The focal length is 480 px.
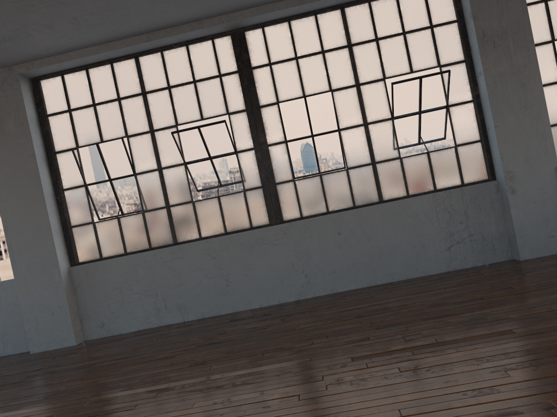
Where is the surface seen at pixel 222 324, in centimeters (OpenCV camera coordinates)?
(-59, 107, 502)

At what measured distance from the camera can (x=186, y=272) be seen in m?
5.58

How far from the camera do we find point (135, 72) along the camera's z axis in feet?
18.4

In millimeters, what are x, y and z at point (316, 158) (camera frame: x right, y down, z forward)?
(444, -731, 5580)

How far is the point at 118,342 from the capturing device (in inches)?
203

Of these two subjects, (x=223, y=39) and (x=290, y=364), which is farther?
(x=223, y=39)

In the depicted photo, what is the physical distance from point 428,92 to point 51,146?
4.36 m

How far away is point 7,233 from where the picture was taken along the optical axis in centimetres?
553

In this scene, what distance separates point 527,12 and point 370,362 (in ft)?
13.8

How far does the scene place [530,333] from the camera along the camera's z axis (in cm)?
290

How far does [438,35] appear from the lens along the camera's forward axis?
535cm

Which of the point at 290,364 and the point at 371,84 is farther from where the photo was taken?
the point at 371,84

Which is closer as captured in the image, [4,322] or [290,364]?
[290,364]

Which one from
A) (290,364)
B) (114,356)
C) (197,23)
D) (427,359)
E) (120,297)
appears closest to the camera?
(427,359)

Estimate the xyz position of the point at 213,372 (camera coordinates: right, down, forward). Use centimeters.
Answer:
(-46, 107, 343)

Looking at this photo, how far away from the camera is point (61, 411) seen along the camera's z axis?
3.24 meters

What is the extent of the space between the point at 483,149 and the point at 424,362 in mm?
3346

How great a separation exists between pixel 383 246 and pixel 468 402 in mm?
3270

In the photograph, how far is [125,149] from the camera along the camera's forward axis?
18.2ft

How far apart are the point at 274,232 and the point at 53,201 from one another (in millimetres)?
2632

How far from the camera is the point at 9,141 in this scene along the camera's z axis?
5.50 meters

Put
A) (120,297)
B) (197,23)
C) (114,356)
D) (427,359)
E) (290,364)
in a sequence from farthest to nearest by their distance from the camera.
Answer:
(120,297)
(197,23)
(114,356)
(290,364)
(427,359)

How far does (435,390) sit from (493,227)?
3409 mm
